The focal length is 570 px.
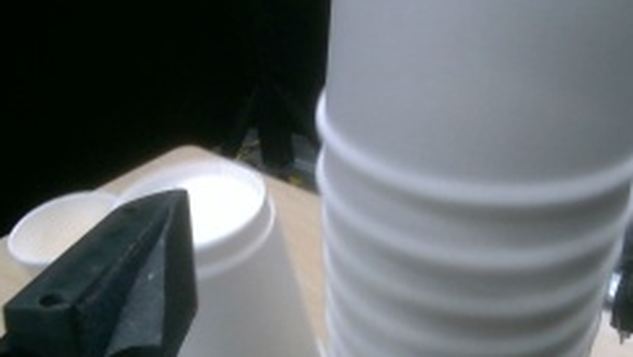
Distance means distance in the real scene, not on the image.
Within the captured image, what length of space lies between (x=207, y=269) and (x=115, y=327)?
12.9cm

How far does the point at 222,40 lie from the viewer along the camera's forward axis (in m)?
1.411

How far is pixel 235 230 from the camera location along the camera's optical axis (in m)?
0.202

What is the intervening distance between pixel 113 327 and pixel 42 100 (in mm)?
1080

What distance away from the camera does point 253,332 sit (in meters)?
0.225

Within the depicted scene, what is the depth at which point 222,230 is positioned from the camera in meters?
0.202

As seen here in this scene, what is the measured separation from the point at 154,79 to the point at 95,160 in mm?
222

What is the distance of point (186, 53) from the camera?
1313 mm

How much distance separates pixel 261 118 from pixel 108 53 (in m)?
0.513

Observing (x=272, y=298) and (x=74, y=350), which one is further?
(x=272, y=298)

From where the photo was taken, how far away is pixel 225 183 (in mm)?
225

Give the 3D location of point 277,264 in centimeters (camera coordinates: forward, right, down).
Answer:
(22.8, -1.5, 3.4)

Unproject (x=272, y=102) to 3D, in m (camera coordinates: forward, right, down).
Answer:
(1.552, -0.117, -0.205)

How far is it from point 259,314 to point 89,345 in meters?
0.158

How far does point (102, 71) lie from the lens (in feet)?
3.709

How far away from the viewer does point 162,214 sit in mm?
90

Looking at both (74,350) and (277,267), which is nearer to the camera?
(74,350)

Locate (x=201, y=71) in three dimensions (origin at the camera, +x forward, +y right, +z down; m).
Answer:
(1.366, -0.269, -0.253)

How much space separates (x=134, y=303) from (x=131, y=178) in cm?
66.5

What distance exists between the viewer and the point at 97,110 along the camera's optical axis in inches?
44.74
